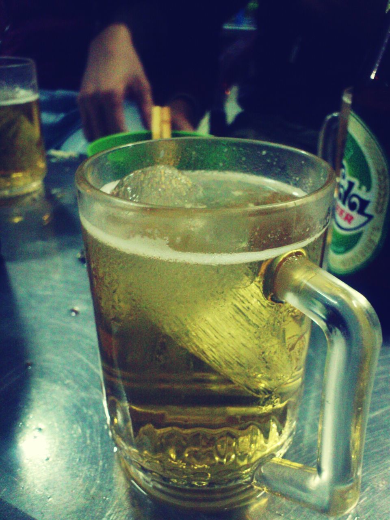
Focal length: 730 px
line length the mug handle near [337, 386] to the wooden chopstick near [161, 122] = 26.2 centimetres
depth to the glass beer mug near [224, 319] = 23.4 centimetres
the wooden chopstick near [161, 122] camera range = 44.1 centimetres
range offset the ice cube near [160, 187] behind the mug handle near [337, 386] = 3.9 centimetres
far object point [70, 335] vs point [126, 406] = point [70, 335]
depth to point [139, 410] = 25.2 centimetres
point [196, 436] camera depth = 24.5 centimetres
